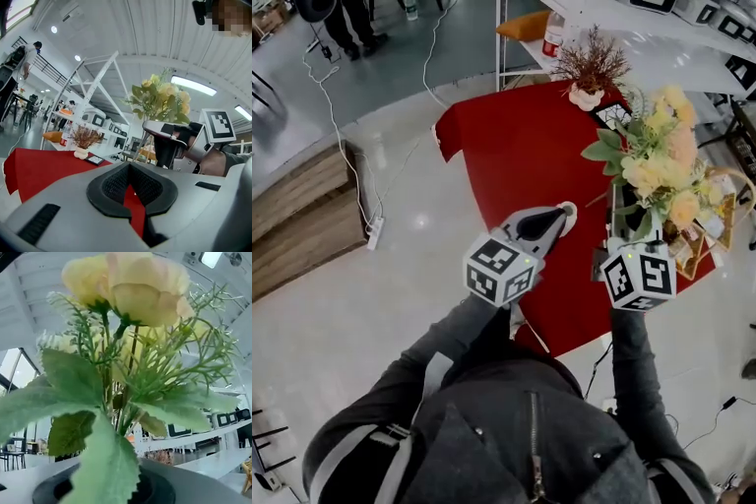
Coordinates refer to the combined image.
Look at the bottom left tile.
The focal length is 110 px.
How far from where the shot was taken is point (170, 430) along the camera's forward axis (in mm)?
828

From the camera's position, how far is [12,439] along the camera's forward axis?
1517mm

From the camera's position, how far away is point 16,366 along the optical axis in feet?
10.722

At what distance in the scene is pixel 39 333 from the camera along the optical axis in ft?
5.182

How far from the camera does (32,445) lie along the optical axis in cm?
331.7

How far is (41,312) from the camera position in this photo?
1.407 metres

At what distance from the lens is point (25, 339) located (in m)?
1.495

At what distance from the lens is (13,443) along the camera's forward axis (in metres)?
1.470

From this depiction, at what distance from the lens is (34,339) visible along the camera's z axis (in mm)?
1576
